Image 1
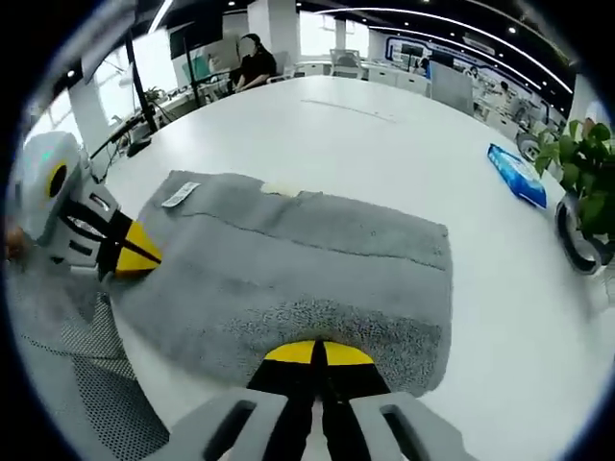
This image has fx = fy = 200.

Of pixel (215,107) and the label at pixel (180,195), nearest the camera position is the label at pixel (180,195).
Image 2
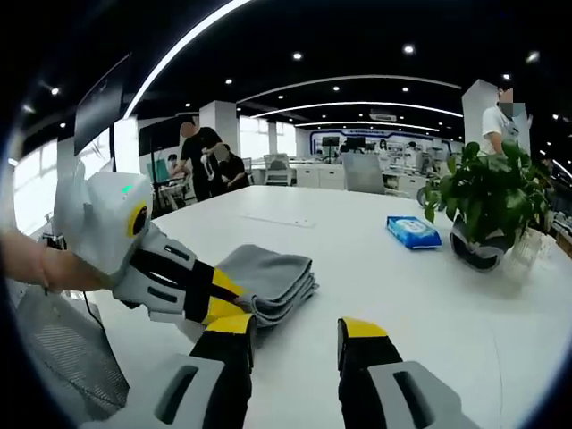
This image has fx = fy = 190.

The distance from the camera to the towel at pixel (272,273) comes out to 285 mm.
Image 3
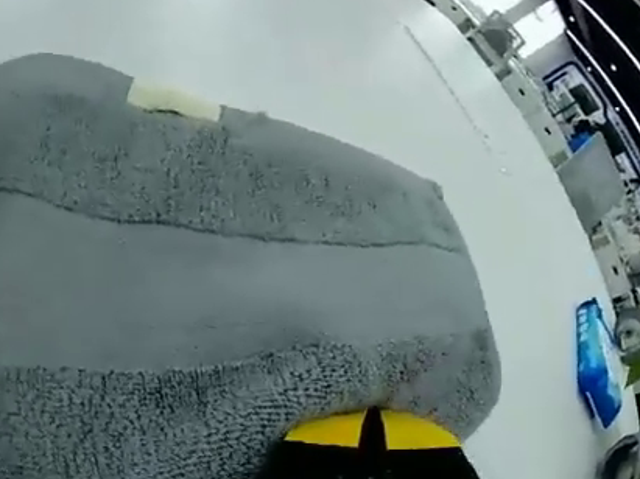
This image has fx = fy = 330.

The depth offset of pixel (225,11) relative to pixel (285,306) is 82 mm.
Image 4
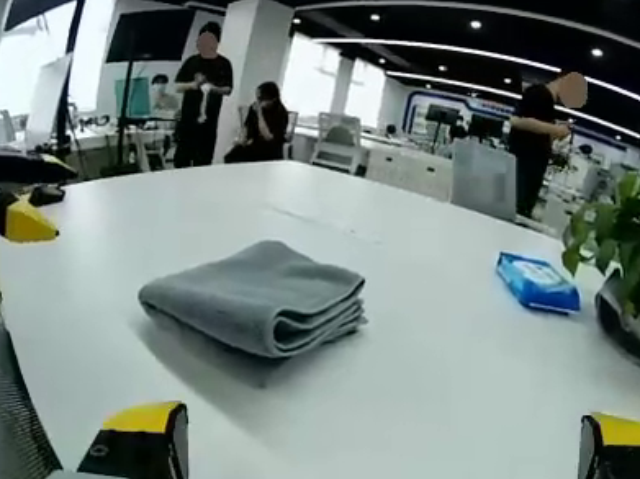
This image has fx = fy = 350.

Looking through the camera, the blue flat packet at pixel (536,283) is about 449 mm away.
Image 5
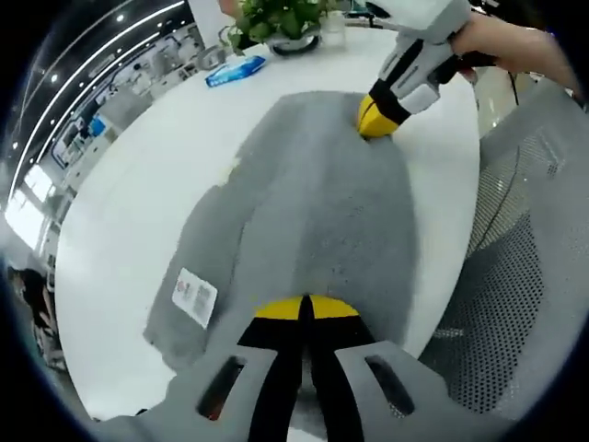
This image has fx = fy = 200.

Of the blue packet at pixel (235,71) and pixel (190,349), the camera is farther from the blue packet at pixel (235,71).
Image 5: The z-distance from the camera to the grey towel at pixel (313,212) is 149 mm.
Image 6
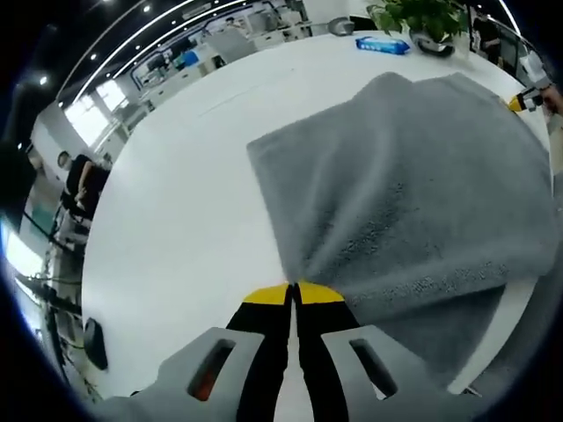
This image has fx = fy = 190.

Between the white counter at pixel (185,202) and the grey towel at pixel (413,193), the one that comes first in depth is the grey towel.
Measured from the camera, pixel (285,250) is 141 mm away.
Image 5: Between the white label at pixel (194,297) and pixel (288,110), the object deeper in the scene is pixel (288,110).
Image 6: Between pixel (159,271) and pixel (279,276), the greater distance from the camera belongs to pixel (159,271).
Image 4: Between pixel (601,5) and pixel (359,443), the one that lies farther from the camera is pixel (601,5).
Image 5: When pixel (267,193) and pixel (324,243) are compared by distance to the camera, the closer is pixel (324,243).
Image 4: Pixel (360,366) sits 300 mm from the camera.
